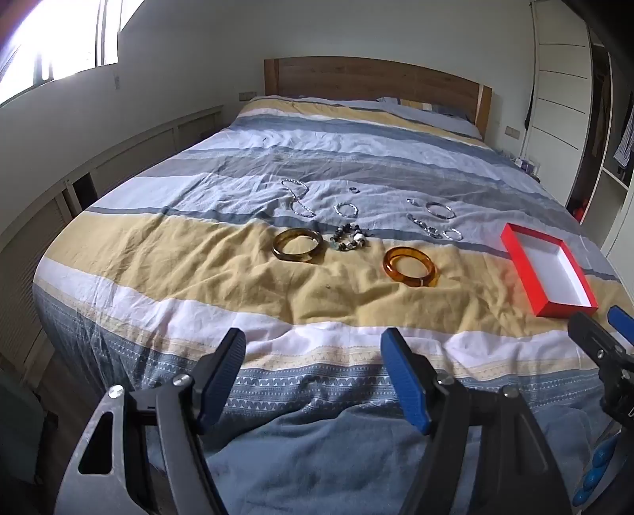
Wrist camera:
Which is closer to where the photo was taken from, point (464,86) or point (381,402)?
The closer one is point (381,402).
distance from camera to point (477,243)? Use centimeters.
Approximately 37.8 cm.
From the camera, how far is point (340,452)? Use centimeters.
Estimated at 14.7 cm.
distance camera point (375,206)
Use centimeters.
Approximately 45.0 cm.
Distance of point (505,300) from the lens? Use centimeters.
It's roughly 27.5 cm from the lens.
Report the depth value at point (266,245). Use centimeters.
Close to 35.4 cm.
